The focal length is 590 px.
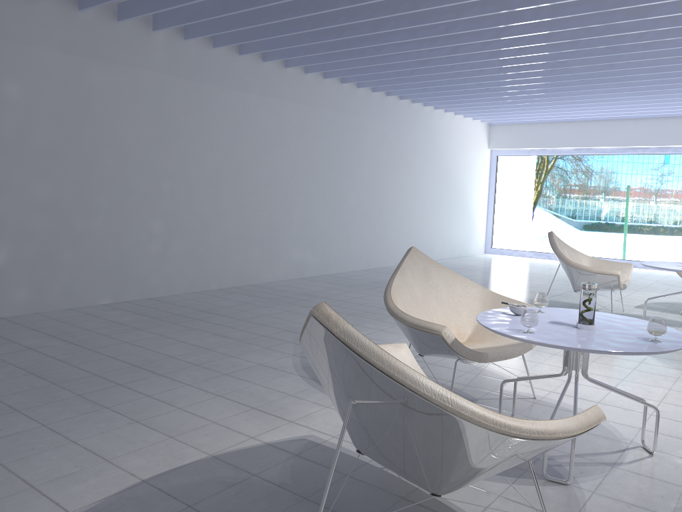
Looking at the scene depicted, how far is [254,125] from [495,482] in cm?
507

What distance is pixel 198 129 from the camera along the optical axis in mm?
5885

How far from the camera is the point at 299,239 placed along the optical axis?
23.7ft

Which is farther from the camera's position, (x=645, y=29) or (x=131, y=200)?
(x=131, y=200)

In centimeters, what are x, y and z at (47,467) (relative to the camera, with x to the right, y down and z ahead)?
(-108, 78, 218)

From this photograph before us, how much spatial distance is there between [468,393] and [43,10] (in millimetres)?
4262

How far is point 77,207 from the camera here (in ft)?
16.3

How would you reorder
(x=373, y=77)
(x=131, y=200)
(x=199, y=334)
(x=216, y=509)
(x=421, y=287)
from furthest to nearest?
(x=373, y=77) > (x=131, y=200) > (x=199, y=334) > (x=421, y=287) > (x=216, y=509)

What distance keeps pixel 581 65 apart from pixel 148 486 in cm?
583

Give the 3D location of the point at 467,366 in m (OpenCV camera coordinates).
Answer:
(0.80, 0.69, 3.71)

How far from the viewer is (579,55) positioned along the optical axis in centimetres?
578

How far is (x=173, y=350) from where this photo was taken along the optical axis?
12.5ft

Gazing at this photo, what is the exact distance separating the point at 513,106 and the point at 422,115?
1.39 metres

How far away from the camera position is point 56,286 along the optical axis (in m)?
4.90

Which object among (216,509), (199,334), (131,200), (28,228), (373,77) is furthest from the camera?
(373,77)

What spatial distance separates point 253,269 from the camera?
6.66m

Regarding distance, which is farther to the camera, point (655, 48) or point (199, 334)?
point (655, 48)

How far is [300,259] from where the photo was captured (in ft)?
23.8

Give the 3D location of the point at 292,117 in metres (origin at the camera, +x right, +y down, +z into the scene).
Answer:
(-0.57, -1.63, 6.92)

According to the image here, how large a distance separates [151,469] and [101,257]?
3.39 m

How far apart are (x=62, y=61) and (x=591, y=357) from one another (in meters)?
4.61

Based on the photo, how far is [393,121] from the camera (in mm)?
8600

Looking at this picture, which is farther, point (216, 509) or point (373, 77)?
point (373, 77)
